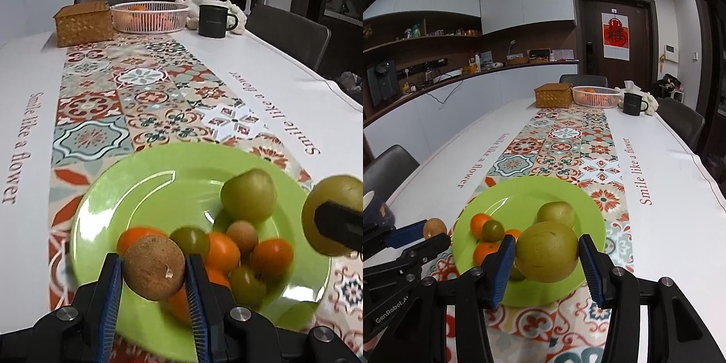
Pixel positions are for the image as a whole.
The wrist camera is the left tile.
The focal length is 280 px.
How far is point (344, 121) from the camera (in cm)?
39.7
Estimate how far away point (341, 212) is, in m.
0.111
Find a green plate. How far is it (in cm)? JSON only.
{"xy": [137, 195], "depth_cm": 26.1}
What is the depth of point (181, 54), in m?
0.591
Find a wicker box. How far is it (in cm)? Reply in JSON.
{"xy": [84, 23], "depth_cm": 64.2}
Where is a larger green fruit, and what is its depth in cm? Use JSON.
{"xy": [248, 195], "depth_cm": 21.3}
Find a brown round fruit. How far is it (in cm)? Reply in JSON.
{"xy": [154, 268], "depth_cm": 10.7}
